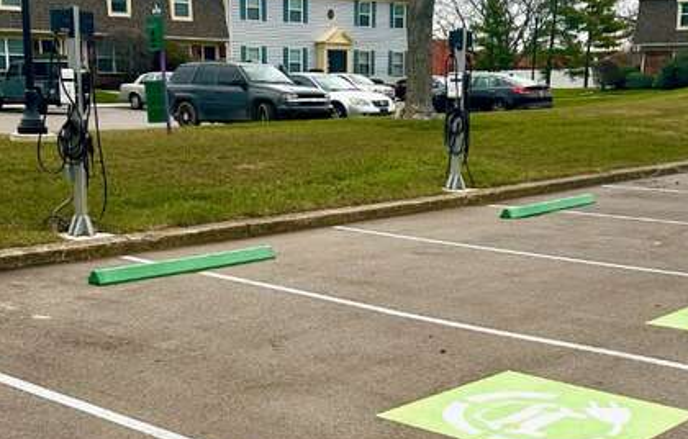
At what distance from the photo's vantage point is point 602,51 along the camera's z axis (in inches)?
2337

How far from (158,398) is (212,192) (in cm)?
671

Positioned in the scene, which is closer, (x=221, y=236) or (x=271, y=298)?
(x=271, y=298)

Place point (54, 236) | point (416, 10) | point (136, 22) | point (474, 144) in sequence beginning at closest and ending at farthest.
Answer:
point (54, 236) → point (474, 144) → point (416, 10) → point (136, 22)

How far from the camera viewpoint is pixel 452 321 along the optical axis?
6.97m

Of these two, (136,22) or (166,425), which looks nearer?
(166,425)

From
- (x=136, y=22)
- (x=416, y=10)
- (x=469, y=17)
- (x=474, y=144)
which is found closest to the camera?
(x=474, y=144)

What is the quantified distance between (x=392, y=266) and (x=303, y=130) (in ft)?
33.0

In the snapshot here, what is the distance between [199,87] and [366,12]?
32.4m

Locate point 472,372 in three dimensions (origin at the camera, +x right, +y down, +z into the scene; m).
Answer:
(0.75, 0.90, 5.81)

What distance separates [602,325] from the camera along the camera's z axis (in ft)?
22.5

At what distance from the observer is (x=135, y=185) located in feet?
39.4

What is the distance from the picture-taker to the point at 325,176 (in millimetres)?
13515

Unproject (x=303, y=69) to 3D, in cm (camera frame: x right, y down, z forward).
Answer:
(-213, -801, 5340)

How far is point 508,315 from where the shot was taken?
7.15 meters

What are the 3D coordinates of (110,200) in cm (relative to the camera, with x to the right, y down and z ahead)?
(-260, -21, 1127)

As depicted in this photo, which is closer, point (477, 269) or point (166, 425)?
point (166, 425)

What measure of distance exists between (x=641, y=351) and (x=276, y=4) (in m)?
47.4

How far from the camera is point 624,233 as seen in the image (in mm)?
10804

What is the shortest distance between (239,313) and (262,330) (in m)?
0.50

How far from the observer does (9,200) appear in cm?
1072

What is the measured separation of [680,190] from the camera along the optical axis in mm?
14542

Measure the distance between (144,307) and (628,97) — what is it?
36.2 meters
